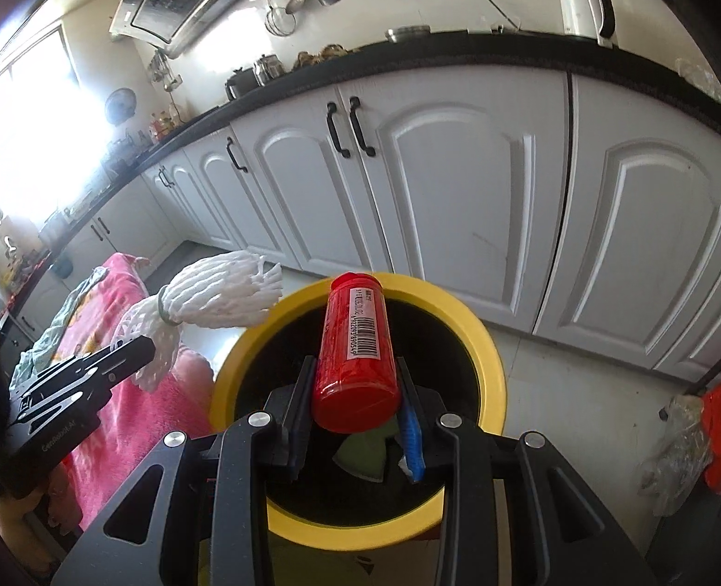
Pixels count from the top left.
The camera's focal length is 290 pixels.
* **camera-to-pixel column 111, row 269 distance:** 51.2 cm
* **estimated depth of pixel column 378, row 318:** 12.5 cm
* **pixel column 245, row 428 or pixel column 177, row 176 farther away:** pixel column 177, row 176
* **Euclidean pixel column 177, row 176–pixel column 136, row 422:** 126.4 cm
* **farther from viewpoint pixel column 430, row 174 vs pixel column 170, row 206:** pixel column 170, row 206
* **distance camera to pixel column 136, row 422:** 19.4 cm
